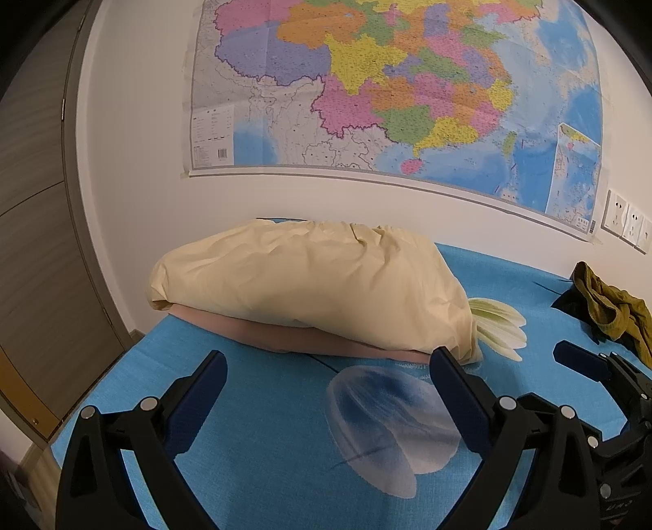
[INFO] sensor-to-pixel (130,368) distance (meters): 0.196
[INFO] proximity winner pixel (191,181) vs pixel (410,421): pixel (410,421)
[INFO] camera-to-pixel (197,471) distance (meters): 0.130
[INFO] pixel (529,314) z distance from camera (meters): 0.301
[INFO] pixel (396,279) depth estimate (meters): 0.235
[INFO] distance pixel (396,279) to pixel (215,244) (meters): 0.250
